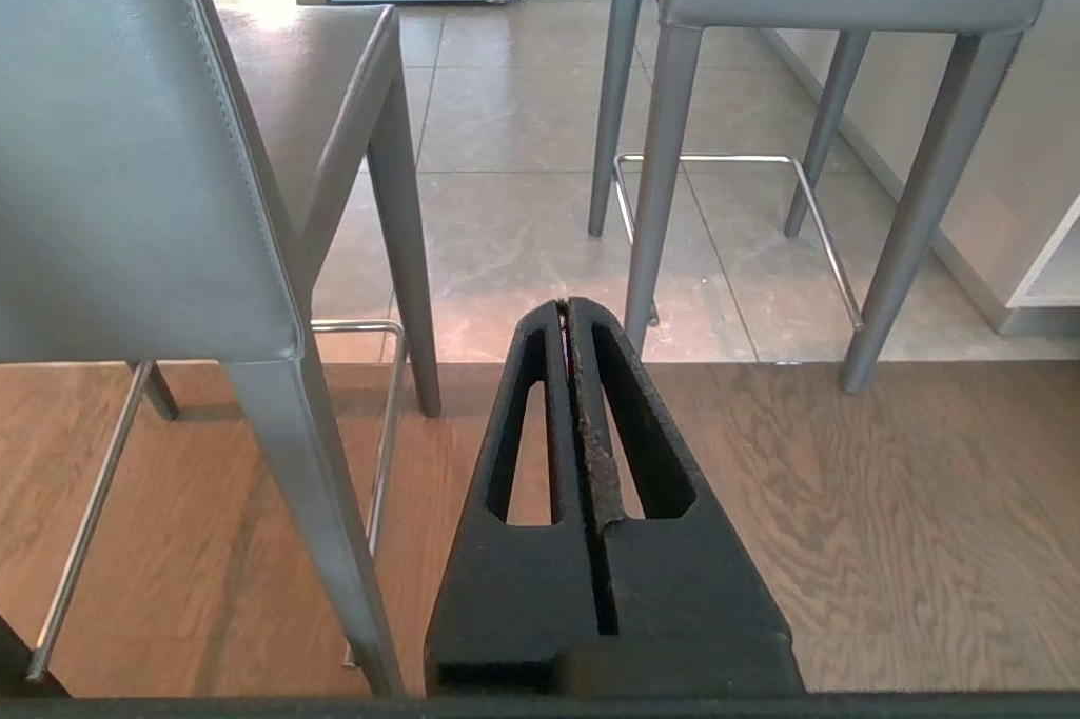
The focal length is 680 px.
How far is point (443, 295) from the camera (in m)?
1.25
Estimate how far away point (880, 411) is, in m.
1.05
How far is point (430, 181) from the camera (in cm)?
154.7
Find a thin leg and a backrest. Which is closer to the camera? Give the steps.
Thin leg: at (982, 54), depth: about 73.0 cm
Backrest: at (59, 233), depth: about 28.2 cm
Depths: 28.2 < 73.0
Answer: backrest
